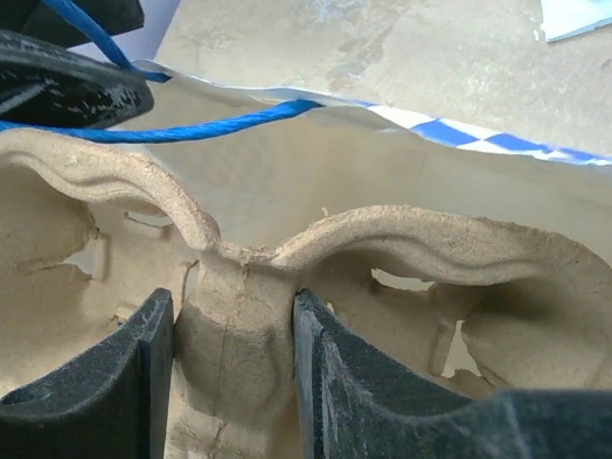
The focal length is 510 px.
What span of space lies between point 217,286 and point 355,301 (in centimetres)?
5.3

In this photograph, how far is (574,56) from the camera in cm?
38.9

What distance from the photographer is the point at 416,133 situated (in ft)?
1.437

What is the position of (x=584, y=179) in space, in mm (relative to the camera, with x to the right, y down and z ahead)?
(187, -34, 370)

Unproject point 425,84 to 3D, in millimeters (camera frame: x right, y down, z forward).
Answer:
(98, -120, 443)

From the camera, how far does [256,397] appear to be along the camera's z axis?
0.136 metres

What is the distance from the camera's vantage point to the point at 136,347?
0.305ft

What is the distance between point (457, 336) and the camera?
0.633ft

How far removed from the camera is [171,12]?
675mm

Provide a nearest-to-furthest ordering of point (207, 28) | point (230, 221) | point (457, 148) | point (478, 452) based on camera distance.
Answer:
point (478, 452) < point (457, 148) < point (230, 221) < point (207, 28)

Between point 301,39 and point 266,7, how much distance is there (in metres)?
0.069

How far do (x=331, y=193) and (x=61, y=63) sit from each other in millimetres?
333

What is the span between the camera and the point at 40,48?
0.149m

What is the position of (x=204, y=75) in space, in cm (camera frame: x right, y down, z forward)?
(-11.8, -17.9, 58.6)

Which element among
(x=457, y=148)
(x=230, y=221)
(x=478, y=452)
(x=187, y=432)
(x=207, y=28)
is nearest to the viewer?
(x=478, y=452)

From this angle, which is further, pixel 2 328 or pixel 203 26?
pixel 203 26

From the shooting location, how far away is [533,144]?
38.2cm

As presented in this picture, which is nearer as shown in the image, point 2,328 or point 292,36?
point 2,328

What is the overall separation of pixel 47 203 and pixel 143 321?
86 millimetres

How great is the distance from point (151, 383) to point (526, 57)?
399mm

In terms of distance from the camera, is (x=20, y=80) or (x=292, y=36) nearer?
(x=20, y=80)

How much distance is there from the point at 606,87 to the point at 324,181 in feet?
0.719

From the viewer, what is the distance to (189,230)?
12.9 centimetres
